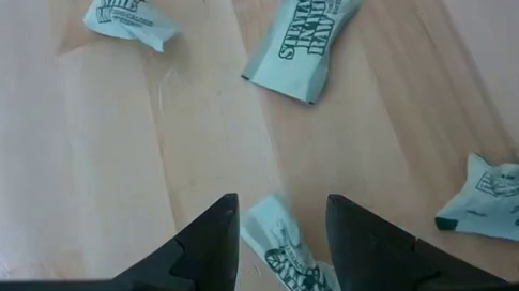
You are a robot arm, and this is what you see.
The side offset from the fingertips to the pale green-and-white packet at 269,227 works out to 0.4 centimeters to the left.
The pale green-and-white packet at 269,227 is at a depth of 12.3 centimeters.
